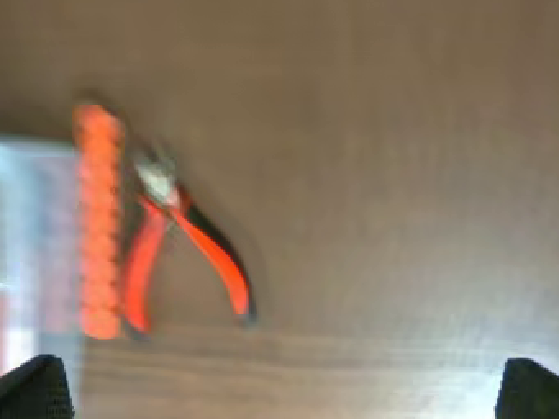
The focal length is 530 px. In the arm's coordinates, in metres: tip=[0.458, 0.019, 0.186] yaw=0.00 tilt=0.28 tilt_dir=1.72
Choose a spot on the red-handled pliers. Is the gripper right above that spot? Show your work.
Red-handled pliers: at (168, 203)
Where the gripper would land: (294, 196)
Gap right in the picture ≈ -0.069 m
Gap up in the picture ≈ -0.005 m
Picture right, in the arm's axes = (cos(yaw), sin(yaw)) = (cos(0.00), sin(0.00)) = (1.000, 0.000)
Picture up, in the arm's axes = (-sin(yaw), cos(yaw)) = (0.000, 1.000)
Move = gap right · picture right + gap up · picture up = -0.069 · (1.000, 0.000) + (-0.005) · (0.000, 1.000) = (-0.069, -0.005) m
Target = tip + move = (0.458, 0.019) + (-0.069, -0.005) = (0.389, 0.014) m
Distance to move = √((-0.069)² + (-0.005)²) = 0.069 m
Lined up (within 0.02 m)? 0.069 ≥ 0.02, so no
